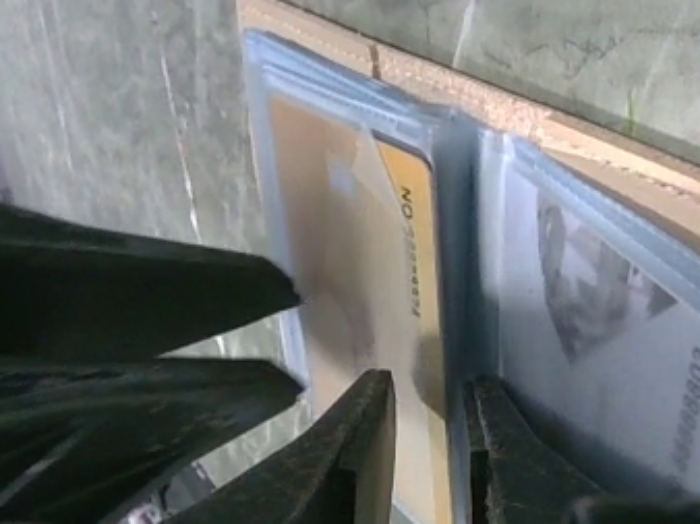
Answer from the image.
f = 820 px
sensor-to-gold card located at (359, 233) distance (millimetres) = 152
the gold card located at (359, 233) horizontal offset from tool tip (millimetres; use signs: + is left) = 16
